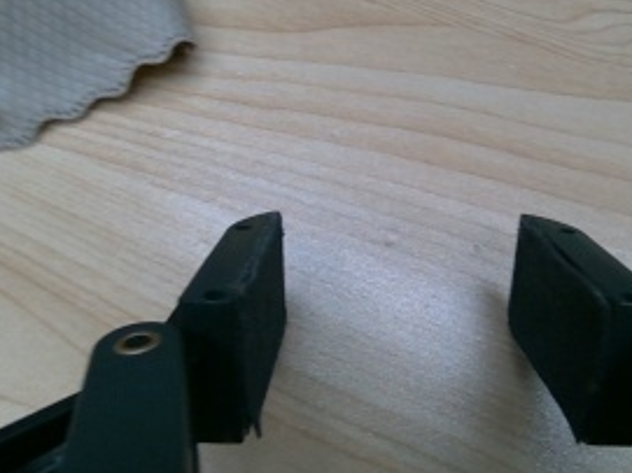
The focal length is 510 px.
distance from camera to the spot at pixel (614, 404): 6.6 cm
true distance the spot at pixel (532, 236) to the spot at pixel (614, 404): 2.9 cm
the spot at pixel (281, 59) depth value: 14.8 cm
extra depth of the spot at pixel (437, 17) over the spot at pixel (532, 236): 7.2 cm
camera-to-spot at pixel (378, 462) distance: 9.3 cm
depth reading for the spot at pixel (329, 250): 11.6 cm
